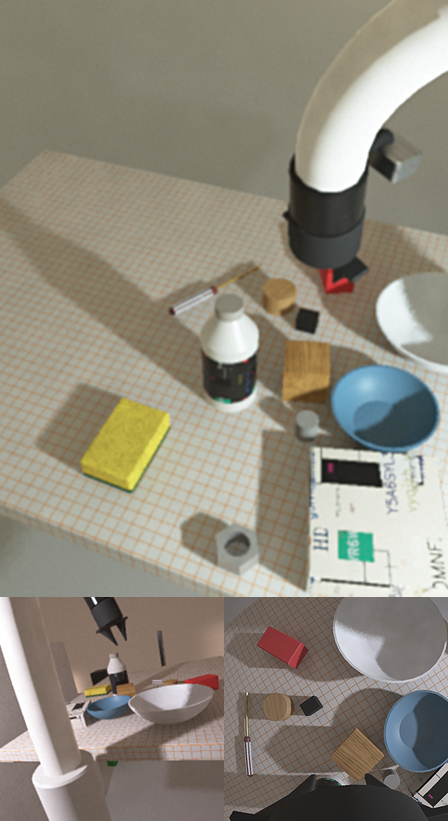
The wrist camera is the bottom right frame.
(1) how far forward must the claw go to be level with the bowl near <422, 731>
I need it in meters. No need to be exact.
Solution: 0.14 m along the approach axis.
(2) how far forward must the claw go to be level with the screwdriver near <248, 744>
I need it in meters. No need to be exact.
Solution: 0.18 m along the approach axis.
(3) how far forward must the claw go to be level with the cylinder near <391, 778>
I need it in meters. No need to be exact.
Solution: 0.11 m along the approach axis.
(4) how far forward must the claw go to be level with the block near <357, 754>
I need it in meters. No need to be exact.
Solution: 0.11 m along the approach axis.
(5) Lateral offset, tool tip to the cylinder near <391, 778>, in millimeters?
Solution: It's 80 mm to the right.
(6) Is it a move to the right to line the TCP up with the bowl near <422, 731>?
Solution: Yes
